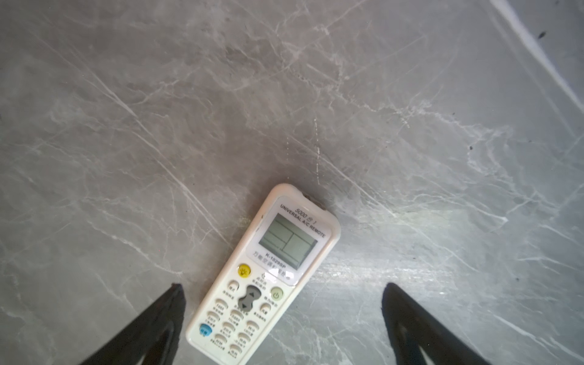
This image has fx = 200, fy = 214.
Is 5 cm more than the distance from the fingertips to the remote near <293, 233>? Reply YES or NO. YES.
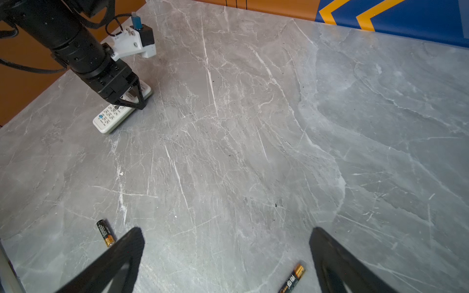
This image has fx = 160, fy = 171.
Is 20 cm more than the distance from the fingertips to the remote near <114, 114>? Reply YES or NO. NO.
